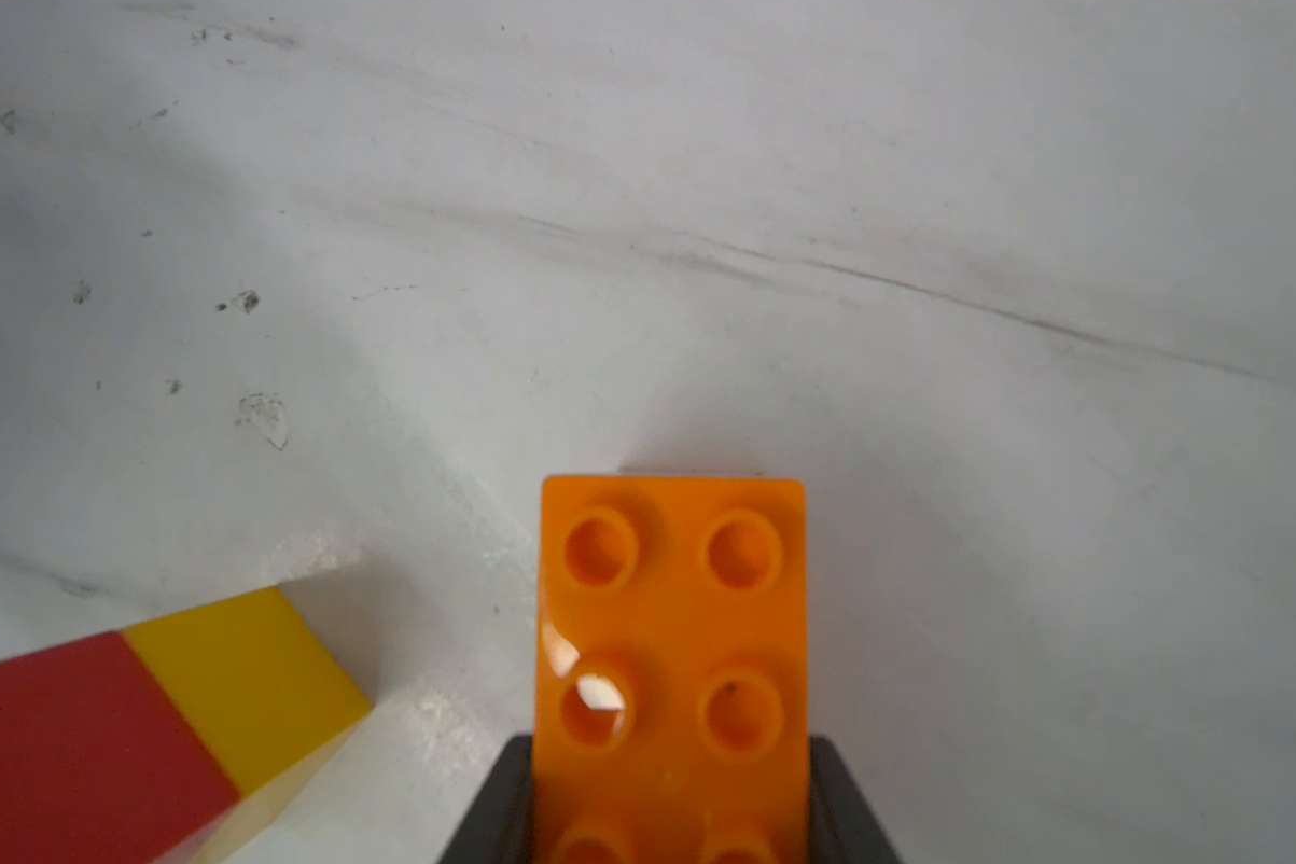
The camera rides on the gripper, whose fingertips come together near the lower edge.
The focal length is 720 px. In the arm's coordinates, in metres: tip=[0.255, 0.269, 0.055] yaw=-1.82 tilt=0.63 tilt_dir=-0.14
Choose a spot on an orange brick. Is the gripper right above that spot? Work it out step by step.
Orange brick: at (671, 755)
Spot straight below the gripper: (670, 794)
Gap right in the image ≈ 0.002 m
Gap up in the image ≈ 0.010 m
Image right, in the arm's axes = (cos(yaw), sin(yaw)) = (cos(-1.82), sin(-1.82)) = (-0.247, -0.969)
Image up, in the arm's axes = (-sin(yaw), cos(yaw)) = (0.969, -0.247)
Move = gap right × image right + gap up × image up = 0.002 × (-0.247, -0.969) + 0.010 × (0.969, -0.247) = (0.009, -0.004) m
Goal = tip + move = (0.255, 0.269) + (0.009, -0.004) = (0.264, 0.265) m
Length of the move = √(0.009² + (-0.004)²) = 0.010 m
Lined up (within 0.02 m)? 0.010 < 0.02, so yes
